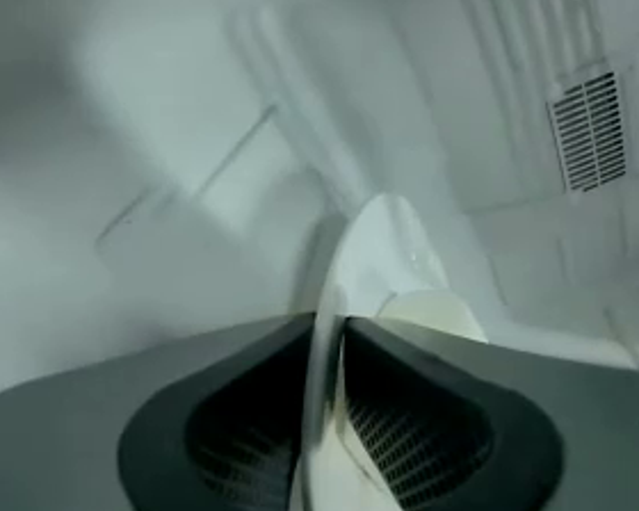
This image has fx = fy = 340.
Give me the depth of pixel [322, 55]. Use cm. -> about 18.1 cm
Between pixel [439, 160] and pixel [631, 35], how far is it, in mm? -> about 153 mm
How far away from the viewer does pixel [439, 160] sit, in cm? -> about 21.8 cm
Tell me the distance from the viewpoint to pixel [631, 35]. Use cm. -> about 13.4 cm
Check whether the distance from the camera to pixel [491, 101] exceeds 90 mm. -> yes
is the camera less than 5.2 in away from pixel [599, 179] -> no
